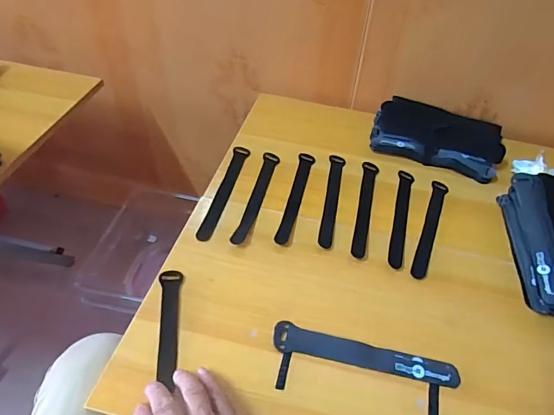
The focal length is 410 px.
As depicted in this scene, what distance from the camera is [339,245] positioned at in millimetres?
542

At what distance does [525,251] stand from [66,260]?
1045 mm

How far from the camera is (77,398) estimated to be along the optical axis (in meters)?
0.415

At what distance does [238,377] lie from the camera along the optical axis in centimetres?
42.1

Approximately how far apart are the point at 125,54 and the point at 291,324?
26.94 inches

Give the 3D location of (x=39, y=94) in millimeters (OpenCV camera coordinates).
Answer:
(-438, -210, 775)

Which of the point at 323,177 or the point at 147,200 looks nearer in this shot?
the point at 323,177

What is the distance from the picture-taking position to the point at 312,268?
1.694 feet

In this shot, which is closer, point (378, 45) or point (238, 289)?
point (238, 289)

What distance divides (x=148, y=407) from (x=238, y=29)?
2.033 ft

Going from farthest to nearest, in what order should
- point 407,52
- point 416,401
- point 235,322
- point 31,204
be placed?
point 31,204
point 407,52
point 235,322
point 416,401

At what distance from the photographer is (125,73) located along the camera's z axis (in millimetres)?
895

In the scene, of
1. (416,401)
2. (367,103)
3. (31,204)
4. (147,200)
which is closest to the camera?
(416,401)

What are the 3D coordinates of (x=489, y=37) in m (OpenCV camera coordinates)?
(0.334, -0.267, 0.627)

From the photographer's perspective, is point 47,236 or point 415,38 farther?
point 47,236

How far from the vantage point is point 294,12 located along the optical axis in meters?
0.706

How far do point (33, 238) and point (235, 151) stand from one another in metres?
0.956

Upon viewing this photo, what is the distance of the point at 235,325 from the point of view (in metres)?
0.459

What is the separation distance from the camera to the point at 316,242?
0.543 metres

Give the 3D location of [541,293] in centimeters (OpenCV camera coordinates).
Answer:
(31.2, 10.1, 46.7)

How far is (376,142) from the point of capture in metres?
0.676

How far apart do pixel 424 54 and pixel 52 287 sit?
1.017 metres

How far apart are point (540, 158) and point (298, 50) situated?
0.450 m
